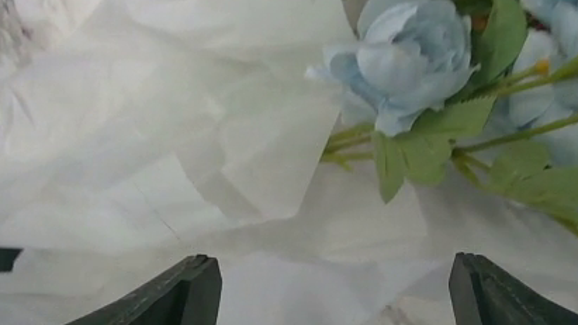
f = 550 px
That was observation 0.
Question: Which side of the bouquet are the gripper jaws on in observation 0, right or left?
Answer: left

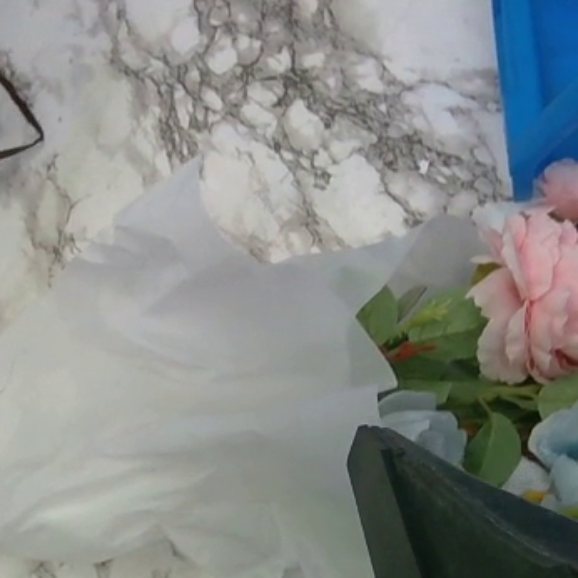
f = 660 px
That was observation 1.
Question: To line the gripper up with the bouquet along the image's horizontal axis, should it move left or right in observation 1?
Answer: right

